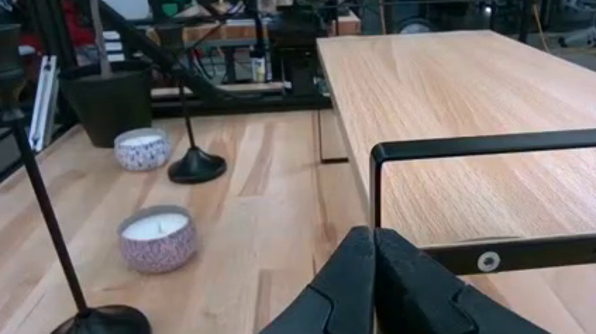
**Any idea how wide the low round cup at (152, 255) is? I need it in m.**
0.059 meters.

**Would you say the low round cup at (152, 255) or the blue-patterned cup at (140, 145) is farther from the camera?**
The blue-patterned cup.

